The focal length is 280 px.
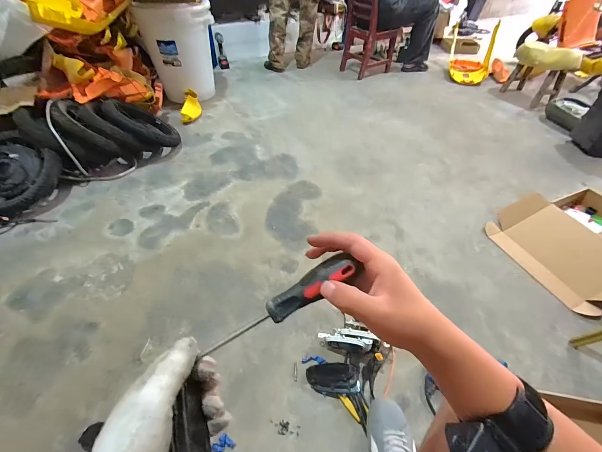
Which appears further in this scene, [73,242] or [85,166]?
[85,166]

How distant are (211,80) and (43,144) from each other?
108.7 cm

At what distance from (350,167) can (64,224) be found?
130.6 cm

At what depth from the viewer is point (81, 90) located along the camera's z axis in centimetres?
132.3

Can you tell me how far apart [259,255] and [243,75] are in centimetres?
193.6

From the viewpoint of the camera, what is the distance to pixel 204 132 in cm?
166.4

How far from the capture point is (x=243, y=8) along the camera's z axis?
2.226 m

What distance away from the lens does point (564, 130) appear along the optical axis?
5.779ft

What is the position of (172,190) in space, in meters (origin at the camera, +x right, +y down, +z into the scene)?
(-0.610, -0.170, 1.317)

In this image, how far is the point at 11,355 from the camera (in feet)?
2.616

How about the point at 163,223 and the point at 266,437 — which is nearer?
the point at 266,437

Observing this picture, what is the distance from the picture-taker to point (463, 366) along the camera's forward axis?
0.817 ft

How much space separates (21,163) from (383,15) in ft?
7.803

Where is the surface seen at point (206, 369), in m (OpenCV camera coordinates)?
(-0.097, 0.148, 0.285)

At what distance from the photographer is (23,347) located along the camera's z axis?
0.823 meters

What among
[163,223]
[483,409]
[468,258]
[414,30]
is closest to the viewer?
[483,409]

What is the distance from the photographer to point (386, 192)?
1.404 meters

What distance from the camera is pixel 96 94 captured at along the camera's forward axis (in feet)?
4.561

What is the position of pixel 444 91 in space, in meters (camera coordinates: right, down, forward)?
(1.177, -1.108, 2.275)

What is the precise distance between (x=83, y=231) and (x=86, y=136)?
476mm

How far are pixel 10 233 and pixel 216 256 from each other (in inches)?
34.26

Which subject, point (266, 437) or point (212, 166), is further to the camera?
point (212, 166)

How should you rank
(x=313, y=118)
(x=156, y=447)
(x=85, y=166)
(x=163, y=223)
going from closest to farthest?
(x=156, y=447) → (x=163, y=223) → (x=85, y=166) → (x=313, y=118)
